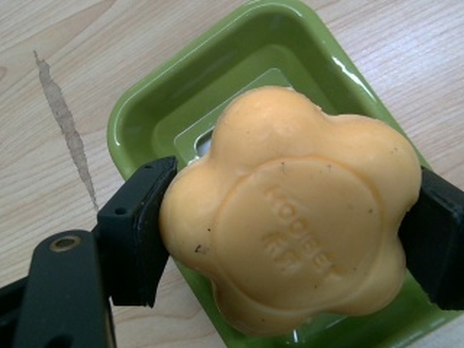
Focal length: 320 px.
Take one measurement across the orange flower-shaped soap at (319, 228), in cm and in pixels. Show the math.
True size ~ 6.0 cm
Opposite edges: (176, 178), (404, 259)
Apparent size = sqrt((404 - 176)**2 + (259 - 178)**2) = 242 px
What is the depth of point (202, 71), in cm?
12.5
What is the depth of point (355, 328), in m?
0.120
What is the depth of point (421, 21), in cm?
14.0
